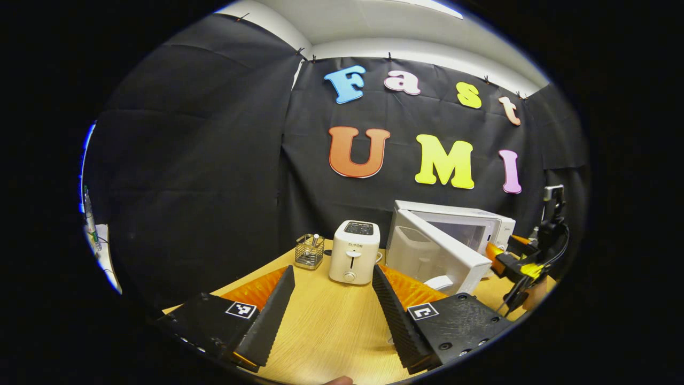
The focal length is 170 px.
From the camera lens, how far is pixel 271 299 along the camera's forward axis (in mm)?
85

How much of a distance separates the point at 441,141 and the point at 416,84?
0.448 metres

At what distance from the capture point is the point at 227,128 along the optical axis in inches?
22.88

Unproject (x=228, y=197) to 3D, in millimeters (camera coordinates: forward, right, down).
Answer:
(639, -491, 12)

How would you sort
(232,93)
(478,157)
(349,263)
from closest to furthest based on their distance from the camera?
(349,263) < (232,93) < (478,157)

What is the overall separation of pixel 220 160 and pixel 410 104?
40.20 inches

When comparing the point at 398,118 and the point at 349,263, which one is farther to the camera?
the point at 398,118

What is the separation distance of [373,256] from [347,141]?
0.655 meters

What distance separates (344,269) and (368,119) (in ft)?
2.678

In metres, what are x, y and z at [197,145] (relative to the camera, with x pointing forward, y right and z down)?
(0.491, -0.584, -0.230)

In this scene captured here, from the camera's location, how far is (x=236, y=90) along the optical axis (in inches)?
21.83

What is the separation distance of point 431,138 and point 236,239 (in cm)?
113.1

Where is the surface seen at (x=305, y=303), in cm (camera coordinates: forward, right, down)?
(30.8, -7.9, 27.6)

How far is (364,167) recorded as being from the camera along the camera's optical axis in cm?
82.6

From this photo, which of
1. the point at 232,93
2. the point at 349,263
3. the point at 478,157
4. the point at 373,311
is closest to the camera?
the point at 373,311

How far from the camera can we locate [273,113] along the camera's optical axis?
75.9cm

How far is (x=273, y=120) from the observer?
771mm

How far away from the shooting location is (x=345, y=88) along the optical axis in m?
0.848

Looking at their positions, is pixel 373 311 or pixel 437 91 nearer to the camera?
pixel 373 311

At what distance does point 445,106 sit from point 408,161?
486mm

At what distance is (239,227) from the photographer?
68.4 centimetres

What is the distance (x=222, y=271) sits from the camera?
1.967ft

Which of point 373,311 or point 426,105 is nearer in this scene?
point 373,311
